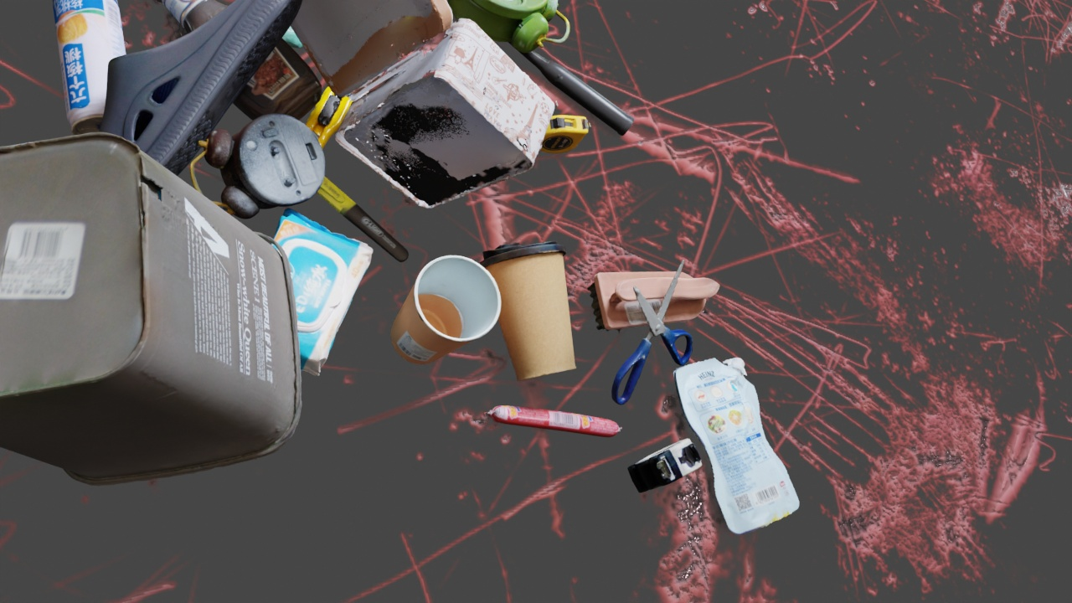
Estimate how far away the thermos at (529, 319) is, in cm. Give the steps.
Edges: (517, 243), (545, 375)
True size across the view ≈ 13.7 cm
Size in the image = √((545 - 517)² + (375 - 243)²) = 135 px
Focal length ≈ 770 px
Depth = focal length · true size / size in the image = 770 · 13.7 / 135 = 78.1 cm
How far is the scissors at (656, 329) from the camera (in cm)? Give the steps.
Edges: (684, 261), (617, 403)
True size across the view ≈ 16.8 cm
Size in the image = √((684 - 617)² + (403 - 261)²) = 157 px
Depth = focal length · true size / size in the image = 770 · 16.8 / 157 = 82.4 cm
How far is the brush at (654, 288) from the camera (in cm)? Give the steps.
Edges: (589, 288), (720, 287)
True size across the view ≈ 14.5 cm
Size in the image = √((720 - 589)² + (288 - 287)²) = 131 px
Depth = focal length · true size / size in the image = 770 · 14.5 / 131 = 85.2 cm
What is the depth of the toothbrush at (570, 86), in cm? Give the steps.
Edges: (524, 52), (629, 130)
True size across the view ≈ 15.7 cm
Size in the image = √((629 - 524)² + (130 - 52)²) = 131 px
Depth = focal length · true size / size in the image = 770 · 15.7 / 131 = 92.3 cm
